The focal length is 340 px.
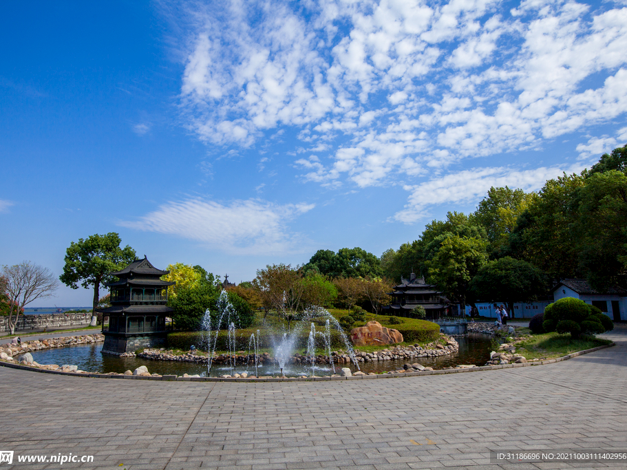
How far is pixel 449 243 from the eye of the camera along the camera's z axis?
4543 centimetres

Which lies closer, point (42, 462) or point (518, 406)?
point (42, 462)

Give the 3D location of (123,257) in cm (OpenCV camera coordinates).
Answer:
(-2503, 303, 4401)

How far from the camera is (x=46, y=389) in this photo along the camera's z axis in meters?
9.29

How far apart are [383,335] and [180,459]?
1825 centimetres

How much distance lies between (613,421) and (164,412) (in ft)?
28.3

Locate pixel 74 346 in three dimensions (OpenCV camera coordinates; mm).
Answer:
(-18756, 8773, 26088)

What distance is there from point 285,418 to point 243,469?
2.31 m

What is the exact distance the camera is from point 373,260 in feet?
197

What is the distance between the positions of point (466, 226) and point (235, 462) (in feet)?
172

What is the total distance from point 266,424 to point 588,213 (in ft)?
98.3

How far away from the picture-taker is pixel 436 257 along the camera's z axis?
4593 cm

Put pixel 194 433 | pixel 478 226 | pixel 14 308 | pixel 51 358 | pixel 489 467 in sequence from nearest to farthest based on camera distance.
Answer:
pixel 489 467
pixel 194 433
pixel 51 358
pixel 14 308
pixel 478 226

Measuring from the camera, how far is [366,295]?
117ft

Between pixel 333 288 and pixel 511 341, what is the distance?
15.3 m

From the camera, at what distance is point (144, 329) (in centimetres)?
2236

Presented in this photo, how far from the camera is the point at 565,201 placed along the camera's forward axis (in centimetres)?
3747

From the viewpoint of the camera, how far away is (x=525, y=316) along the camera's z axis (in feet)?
137

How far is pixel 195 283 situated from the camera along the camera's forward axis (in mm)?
32458

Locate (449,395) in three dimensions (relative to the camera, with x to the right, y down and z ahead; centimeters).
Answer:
(331, 394, 850)

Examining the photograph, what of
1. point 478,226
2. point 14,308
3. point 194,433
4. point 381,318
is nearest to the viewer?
point 194,433

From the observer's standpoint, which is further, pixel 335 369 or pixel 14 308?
pixel 14 308

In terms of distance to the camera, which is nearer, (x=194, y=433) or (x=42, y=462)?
(x=42, y=462)
